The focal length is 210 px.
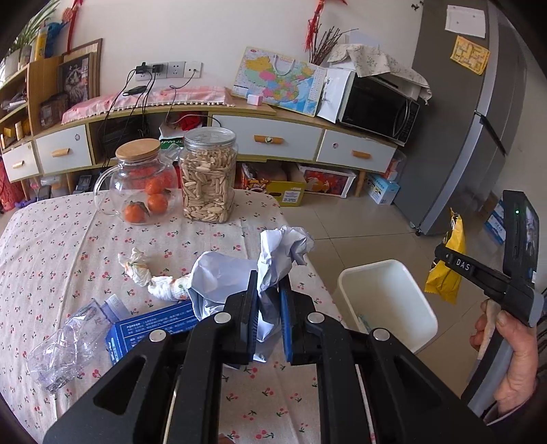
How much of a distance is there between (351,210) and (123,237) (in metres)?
1.047

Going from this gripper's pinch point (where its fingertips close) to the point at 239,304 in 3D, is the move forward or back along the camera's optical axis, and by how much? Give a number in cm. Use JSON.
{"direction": "back", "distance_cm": 4.3}

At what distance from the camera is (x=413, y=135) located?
976 mm

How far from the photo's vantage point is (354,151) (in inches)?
37.05

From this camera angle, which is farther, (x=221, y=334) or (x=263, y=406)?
(x=263, y=406)

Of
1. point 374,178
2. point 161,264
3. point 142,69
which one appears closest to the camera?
point 161,264

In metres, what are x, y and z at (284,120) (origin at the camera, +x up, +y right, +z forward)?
(0.429, 0.061, 0.781)

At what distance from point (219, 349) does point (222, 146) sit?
0.285 m

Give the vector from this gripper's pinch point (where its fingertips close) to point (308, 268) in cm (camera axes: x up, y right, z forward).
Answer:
(-3.5, 6.4, 20.5)

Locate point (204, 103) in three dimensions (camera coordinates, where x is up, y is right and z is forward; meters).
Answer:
(0.469, -0.249, 0.686)

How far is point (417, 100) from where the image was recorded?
740 mm

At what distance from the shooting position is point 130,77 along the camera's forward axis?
0.651 meters

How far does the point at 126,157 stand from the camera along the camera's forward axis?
0.265 metres

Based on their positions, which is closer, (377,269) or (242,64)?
(377,269)

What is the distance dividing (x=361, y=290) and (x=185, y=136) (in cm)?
51.9

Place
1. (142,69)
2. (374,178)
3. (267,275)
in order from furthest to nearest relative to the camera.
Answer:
(374,178), (142,69), (267,275)

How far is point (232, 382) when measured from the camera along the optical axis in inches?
7.23

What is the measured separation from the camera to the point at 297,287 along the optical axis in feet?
1.000

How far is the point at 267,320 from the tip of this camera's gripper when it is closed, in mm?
30

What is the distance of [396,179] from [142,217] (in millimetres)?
1362

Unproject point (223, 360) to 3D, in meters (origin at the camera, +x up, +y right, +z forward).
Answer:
(-0.049, -0.016, 0.063)

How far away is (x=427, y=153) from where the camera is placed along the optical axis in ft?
2.965

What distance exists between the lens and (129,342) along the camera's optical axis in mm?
139

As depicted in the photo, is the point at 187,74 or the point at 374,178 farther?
the point at 374,178

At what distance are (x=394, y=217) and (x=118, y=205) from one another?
1323mm

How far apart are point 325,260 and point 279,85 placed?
2.692 feet

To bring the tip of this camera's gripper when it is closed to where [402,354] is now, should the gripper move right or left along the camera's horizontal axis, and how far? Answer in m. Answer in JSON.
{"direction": "right", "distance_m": 0.045}
